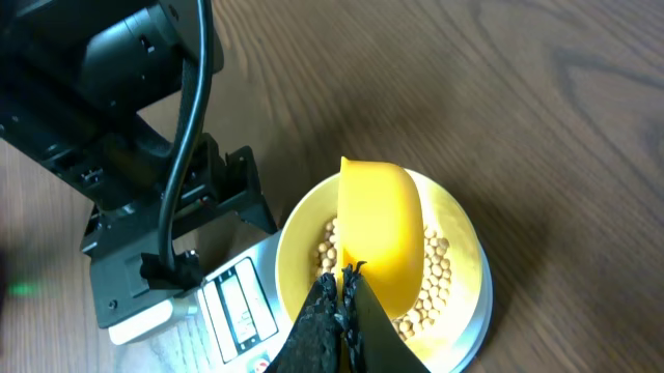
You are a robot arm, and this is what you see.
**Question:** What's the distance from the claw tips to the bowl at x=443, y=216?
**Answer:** About 0.126 m

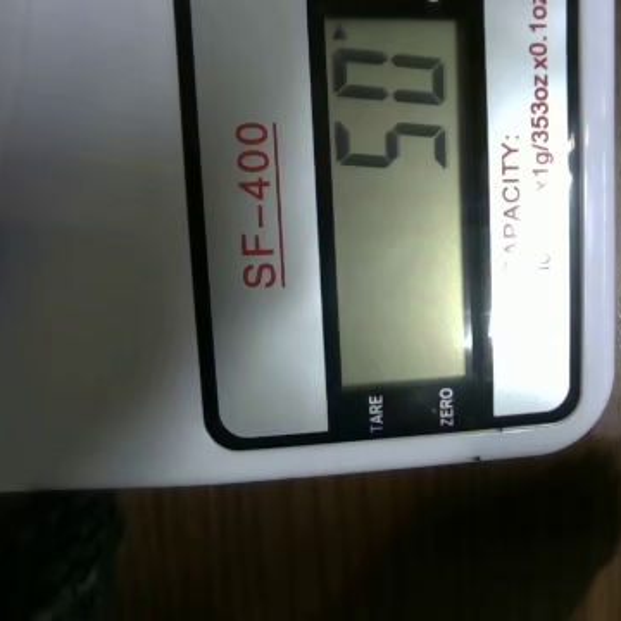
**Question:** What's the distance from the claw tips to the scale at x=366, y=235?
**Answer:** About 0.047 m

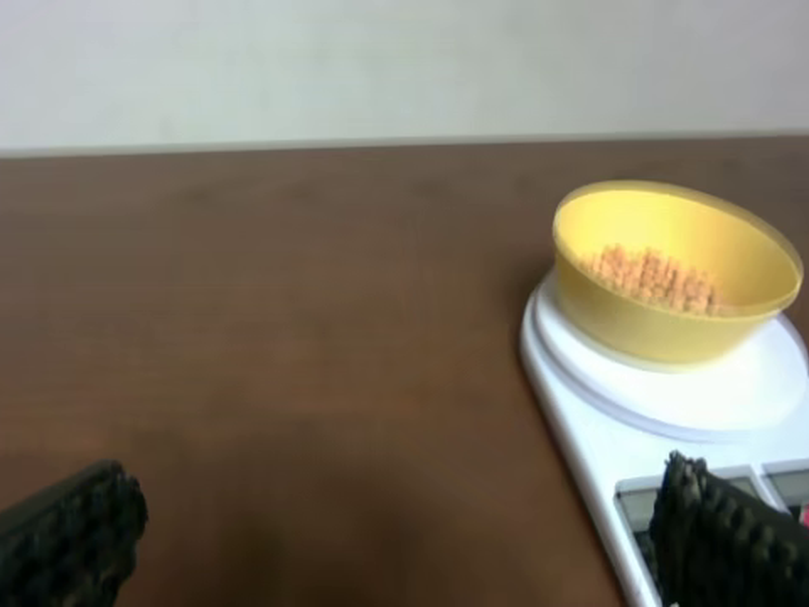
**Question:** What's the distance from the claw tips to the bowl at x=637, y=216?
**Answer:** About 0.280 m

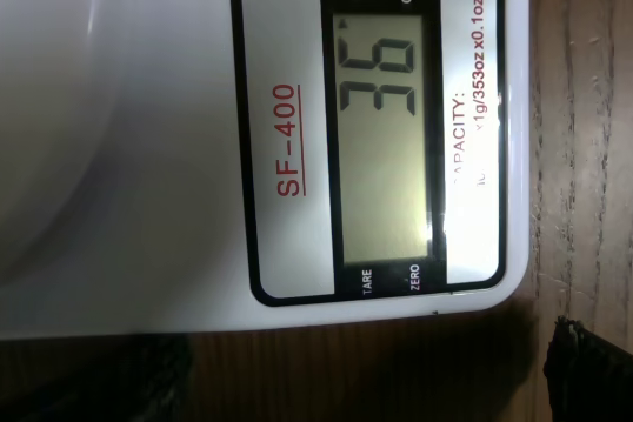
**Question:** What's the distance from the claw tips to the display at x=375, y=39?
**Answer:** About 0.073 m

